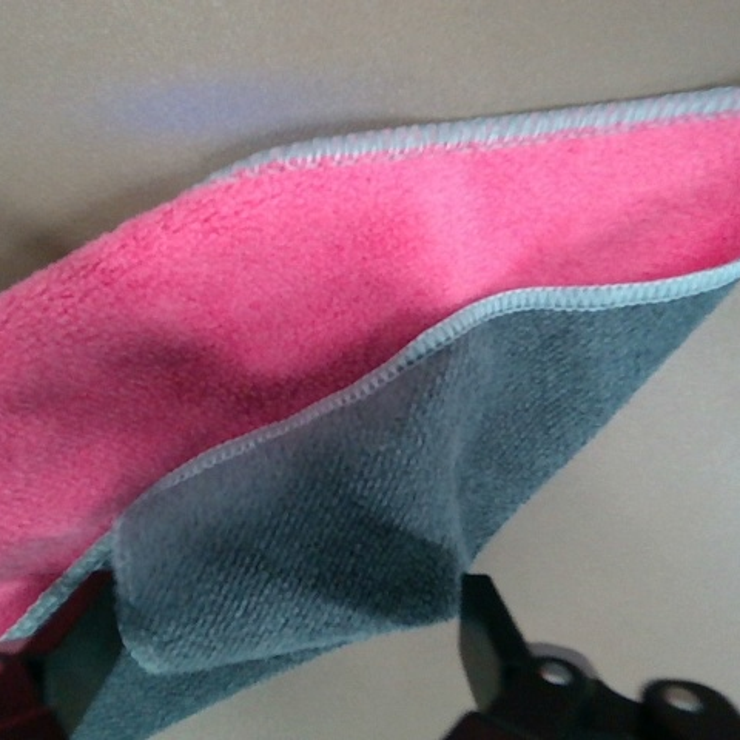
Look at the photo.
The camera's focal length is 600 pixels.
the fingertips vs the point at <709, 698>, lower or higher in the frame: higher
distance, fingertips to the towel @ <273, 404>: 5.4 cm
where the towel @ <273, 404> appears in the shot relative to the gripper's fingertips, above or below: above
